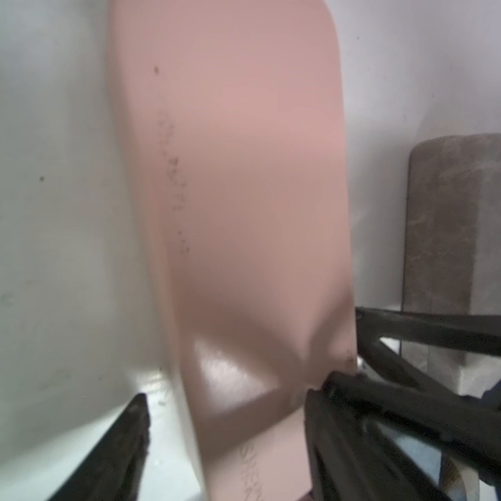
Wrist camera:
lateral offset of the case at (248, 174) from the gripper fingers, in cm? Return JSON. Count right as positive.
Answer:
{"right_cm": 0.4}
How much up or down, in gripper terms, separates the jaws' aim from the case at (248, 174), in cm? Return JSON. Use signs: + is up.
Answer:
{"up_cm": 7.0}
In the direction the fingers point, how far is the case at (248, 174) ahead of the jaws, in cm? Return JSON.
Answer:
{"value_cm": 1.6}
